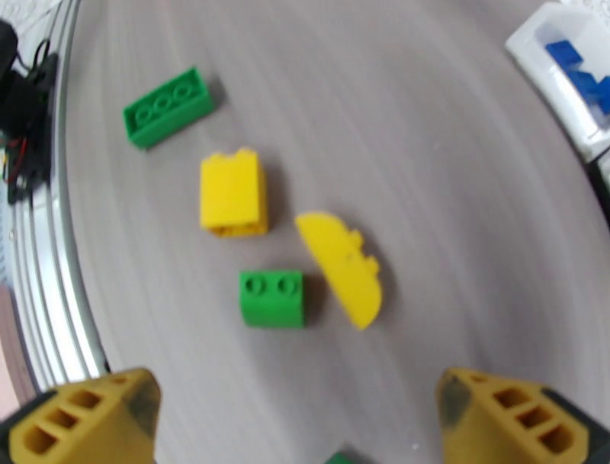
If you slide a card upward over the picture from the bottom, which of the yellow block at [232, 191] or the small green brick at [272, 298] disappears sooner?

the small green brick

Plotting raw top-origin pixel (x, y) centers on a standard y-up chart, which point sits nearer the chart's bottom, the small green brick at [272, 298] or the yellow block at [232, 191]?

the yellow block

